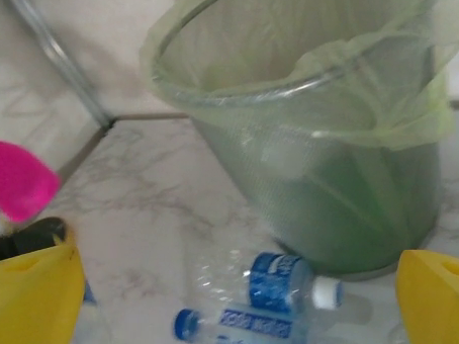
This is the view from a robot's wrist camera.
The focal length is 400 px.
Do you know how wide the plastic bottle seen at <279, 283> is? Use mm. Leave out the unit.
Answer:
55
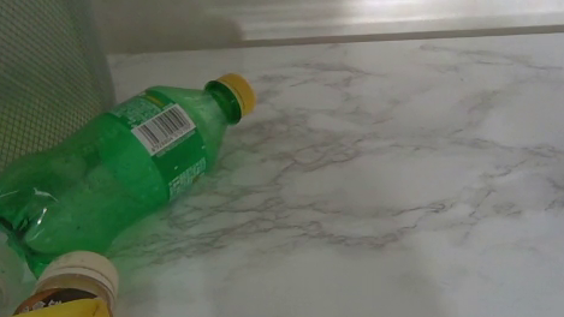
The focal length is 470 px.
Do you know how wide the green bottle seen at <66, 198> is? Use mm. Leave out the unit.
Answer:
57
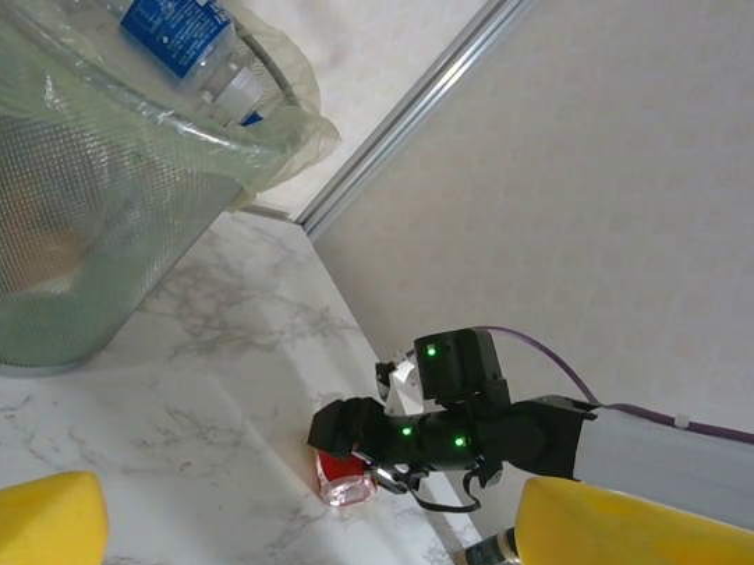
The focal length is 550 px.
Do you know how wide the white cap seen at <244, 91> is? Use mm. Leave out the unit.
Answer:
22
